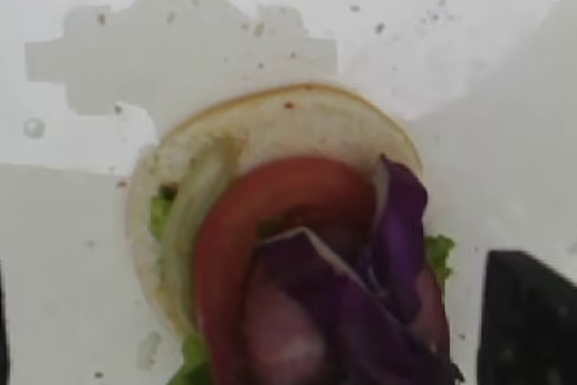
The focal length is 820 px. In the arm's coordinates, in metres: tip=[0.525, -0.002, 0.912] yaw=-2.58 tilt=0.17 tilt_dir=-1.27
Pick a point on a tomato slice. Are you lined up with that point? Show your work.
Tomato slice: at (273, 211)
Spot straight below the gripper: (222, 147)
Offset right in the image: about 0.013 m
Offset up in the image: about -0.015 m
Image right, in the arm's axes = (cos(yaw), sin(yaw)) = (cos(-2.58), sin(-2.58)) = (-0.846, -0.533)
Image up, in the arm's axes = (-sin(yaw), cos(yaw)) = (0.533, -0.846)
Move = offset right * image right + offset up * image up = 0.013 * (-0.846, -0.533) + (-0.015) * (0.533, -0.846) = (-0.019, 0.006) m
Goal = tip + move = (0.525, -0.002) + (-0.019, 0.006) = (0.506, 0.004) m
Length of the move = sqrt((-0.019)^2 + 0.006^2) = 0.01992 m
Lined up (within 0.02 m)? 0.01992 < 0.02, so yes
